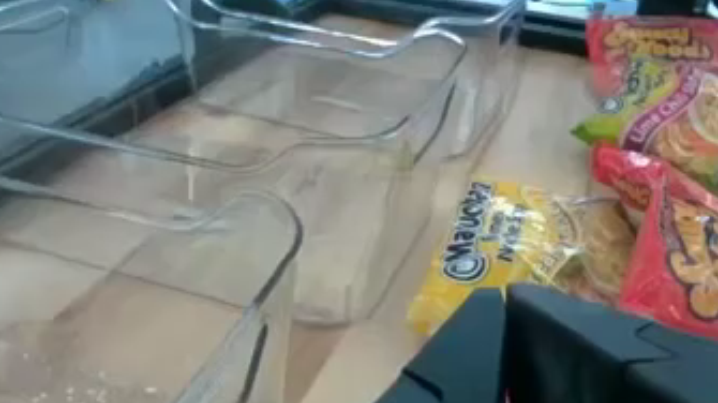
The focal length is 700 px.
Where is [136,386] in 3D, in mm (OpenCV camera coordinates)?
(-93, 78, 305)

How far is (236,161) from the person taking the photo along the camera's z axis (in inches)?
18.94

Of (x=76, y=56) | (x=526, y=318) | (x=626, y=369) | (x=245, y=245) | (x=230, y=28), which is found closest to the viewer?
(x=626, y=369)

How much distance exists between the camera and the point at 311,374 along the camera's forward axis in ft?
1.02

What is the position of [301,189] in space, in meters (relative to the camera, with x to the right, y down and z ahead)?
(-0.035, -0.007, 0.447)

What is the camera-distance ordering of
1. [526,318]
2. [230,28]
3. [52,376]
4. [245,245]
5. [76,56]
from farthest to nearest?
[230,28] → [76,56] → [245,245] → [52,376] → [526,318]

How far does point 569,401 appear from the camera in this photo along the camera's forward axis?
7.1 centimetres

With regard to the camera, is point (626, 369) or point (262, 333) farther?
point (262, 333)

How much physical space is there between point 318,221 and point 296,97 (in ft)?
0.58

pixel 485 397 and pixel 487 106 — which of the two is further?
pixel 487 106

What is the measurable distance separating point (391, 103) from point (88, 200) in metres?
0.26

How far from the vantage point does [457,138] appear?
512 millimetres

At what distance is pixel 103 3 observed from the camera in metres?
0.48

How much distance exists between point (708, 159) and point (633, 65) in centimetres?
11.4

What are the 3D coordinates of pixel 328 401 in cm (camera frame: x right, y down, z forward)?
(-1.2, 8.5, 29.6)

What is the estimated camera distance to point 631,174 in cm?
37.7

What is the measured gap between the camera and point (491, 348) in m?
0.08

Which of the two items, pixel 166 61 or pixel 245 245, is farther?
pixel 166 61

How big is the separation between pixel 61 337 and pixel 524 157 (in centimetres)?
31.5

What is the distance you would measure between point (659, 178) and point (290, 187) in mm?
221

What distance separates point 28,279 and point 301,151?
0.586 ft

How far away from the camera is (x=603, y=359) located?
0.208 ft

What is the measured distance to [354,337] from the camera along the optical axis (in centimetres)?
33.1
